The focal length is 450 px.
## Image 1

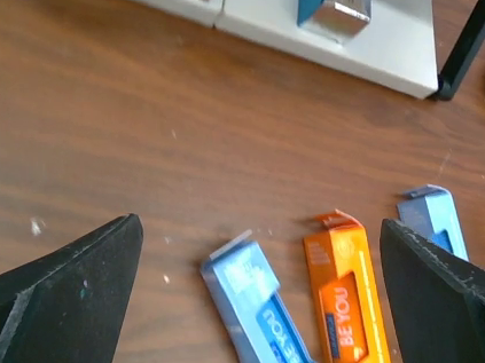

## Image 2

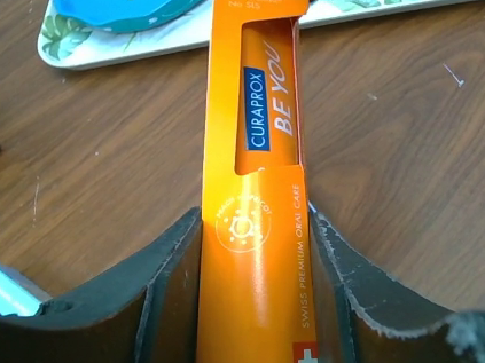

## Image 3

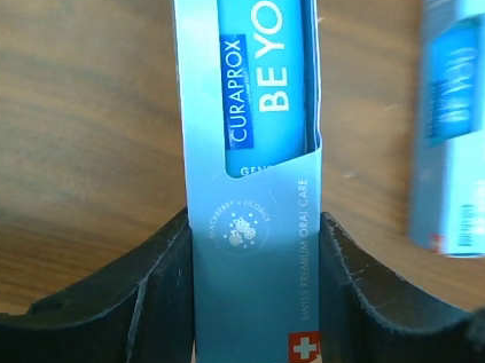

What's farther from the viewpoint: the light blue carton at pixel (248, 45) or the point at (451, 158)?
The point at (451, 158).
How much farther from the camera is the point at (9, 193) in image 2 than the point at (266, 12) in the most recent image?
26 cm.
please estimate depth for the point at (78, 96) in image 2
41 cm.
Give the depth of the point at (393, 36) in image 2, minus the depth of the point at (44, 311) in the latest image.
27 cm.
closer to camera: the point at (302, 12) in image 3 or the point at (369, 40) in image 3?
The point at (302, 12) in image 3.
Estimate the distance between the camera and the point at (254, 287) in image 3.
13 cm.
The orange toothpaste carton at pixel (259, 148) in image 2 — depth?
14 cm.
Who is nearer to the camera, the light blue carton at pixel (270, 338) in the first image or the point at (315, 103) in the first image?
The light blue carton at pixel (270, 338) in the first image.
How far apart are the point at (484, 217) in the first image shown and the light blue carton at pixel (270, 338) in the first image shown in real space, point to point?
29 cm.
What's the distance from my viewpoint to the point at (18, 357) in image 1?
8 cm.
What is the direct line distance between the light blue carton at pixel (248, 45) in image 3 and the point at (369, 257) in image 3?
7 cm.
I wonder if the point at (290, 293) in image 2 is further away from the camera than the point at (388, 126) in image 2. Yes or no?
No.
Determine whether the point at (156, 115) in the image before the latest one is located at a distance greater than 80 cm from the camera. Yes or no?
No.
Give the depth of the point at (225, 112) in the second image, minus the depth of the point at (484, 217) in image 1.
-31 cm.
